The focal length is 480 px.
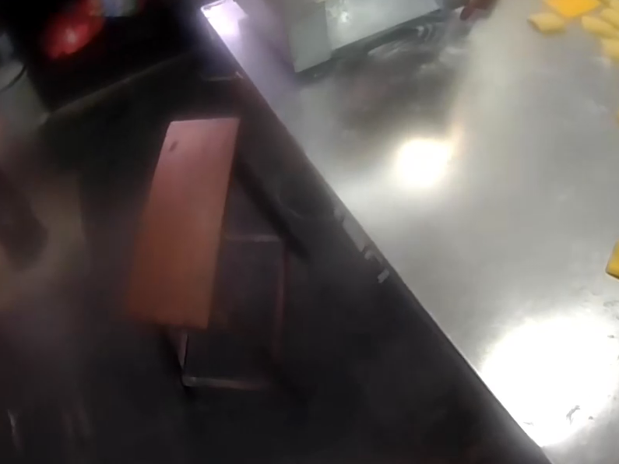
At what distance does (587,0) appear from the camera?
0.971 meters

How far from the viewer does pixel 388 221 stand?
0.725 meters

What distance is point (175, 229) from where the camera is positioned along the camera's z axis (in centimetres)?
95.7

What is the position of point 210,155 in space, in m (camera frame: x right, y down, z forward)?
(-0.225, -0.168, 1.064)

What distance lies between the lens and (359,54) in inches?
35.50

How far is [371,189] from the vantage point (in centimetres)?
75.9

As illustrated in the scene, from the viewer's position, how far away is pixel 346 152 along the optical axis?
2.629ft

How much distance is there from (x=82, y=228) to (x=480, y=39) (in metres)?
1.648

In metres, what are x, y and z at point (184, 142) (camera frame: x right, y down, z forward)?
(-0.299, -0.204, 1.099)

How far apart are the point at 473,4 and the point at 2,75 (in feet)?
7.767

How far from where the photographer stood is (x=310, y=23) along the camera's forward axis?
81.9 cm

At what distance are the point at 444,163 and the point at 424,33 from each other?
0.370 metres

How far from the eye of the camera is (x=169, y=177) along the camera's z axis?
104.2 cm

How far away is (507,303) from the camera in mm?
623

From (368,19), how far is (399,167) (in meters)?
0.367

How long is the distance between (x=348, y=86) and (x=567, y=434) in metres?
0.701

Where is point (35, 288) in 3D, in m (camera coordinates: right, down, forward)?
(-1.158, 0.290, 1.795)
